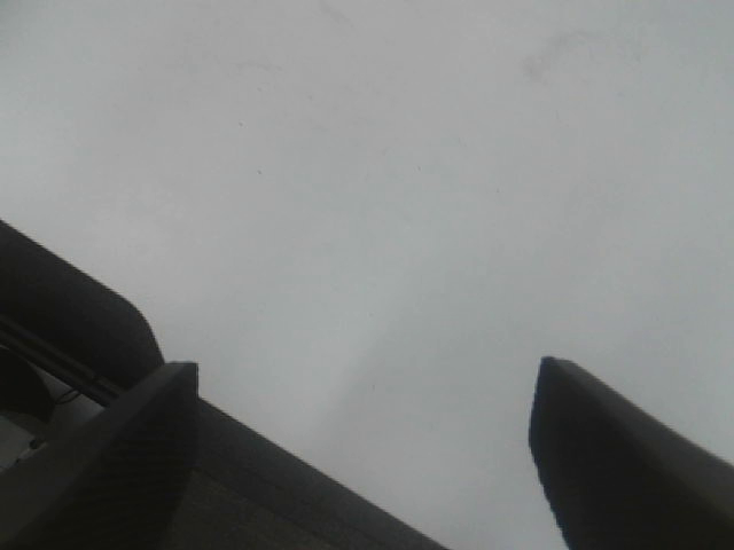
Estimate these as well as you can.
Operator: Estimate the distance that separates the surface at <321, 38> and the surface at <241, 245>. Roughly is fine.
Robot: The Euclidean distance from the surface at <321, 38> to the surface at <241, 245> measures 15 cm.
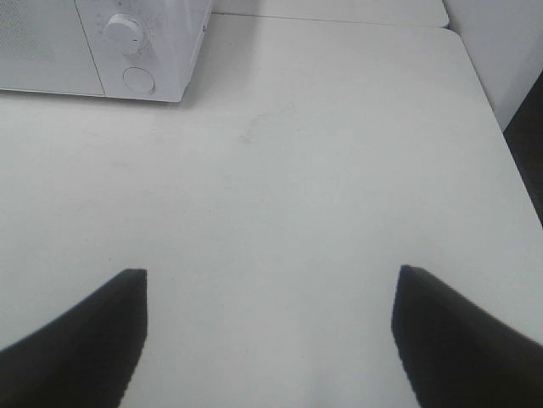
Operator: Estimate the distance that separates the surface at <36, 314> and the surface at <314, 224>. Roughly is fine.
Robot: The Euclidean distance from the surface at <36, 314> to the surface at <314, 224> measures 26 cm.
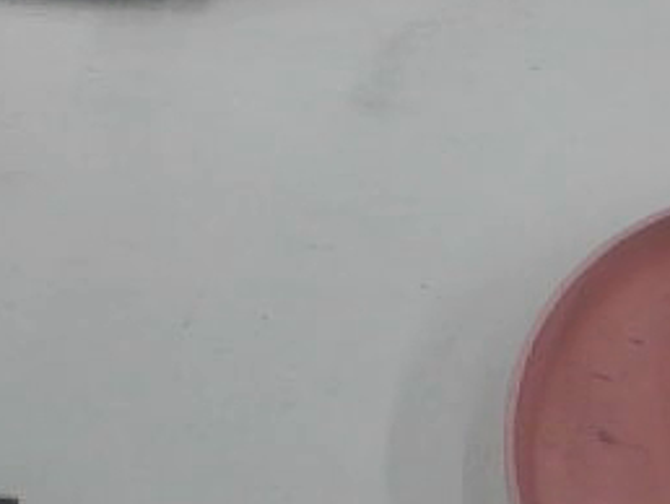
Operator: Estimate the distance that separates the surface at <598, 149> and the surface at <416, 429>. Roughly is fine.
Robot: The Euclidean distance from the surface at <598, 149> to the surface at <416, 429> measures 14 cm.
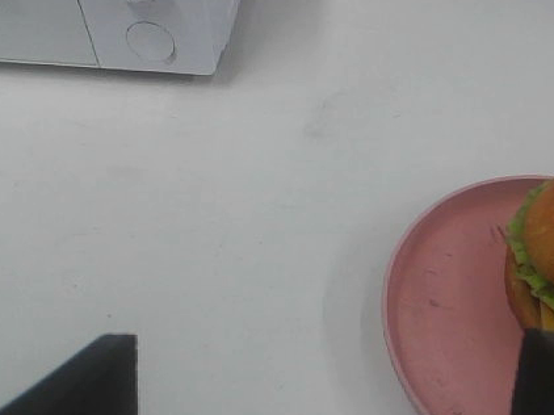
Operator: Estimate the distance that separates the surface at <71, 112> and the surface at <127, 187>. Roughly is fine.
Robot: The Euclidean distance from the surface at <71, 112> to the surface at <127, 187> measures 10 cm.
